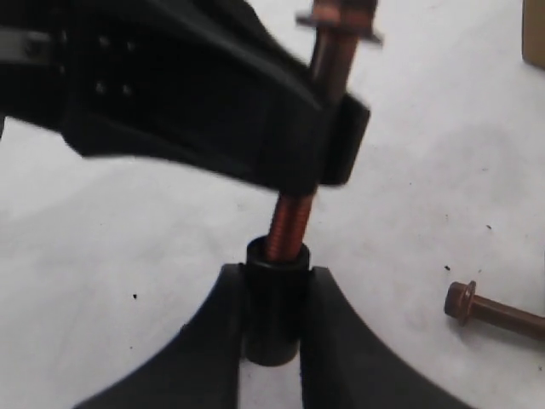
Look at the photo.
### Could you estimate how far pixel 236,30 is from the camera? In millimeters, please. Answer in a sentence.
From where the picture was taken, pixel 236,30 is about 91 mm away.

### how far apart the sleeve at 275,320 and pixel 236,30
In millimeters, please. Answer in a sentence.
Pixel 236,30 lies at a distance from the sleeve at 275,320 of about 72 mm.

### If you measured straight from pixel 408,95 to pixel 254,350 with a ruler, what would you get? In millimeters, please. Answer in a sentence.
Pixel 408,95 and pixel 254,350 sit about 252 mm from each other.

